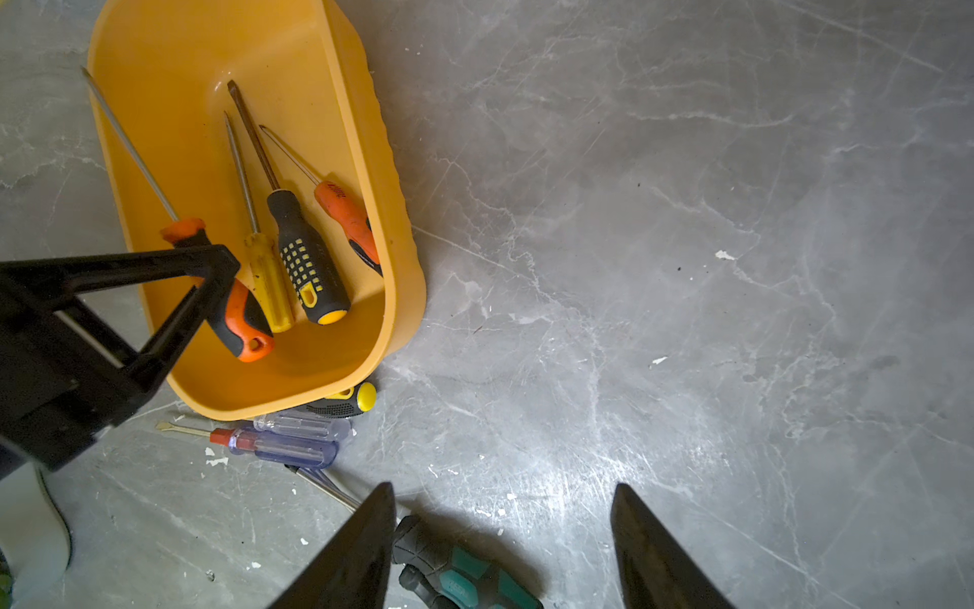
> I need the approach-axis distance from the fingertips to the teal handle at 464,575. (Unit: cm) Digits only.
6.0
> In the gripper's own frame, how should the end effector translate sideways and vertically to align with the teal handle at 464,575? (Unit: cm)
left by 1.8; down by 15.2
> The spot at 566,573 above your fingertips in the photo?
no
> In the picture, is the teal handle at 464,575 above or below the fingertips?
below
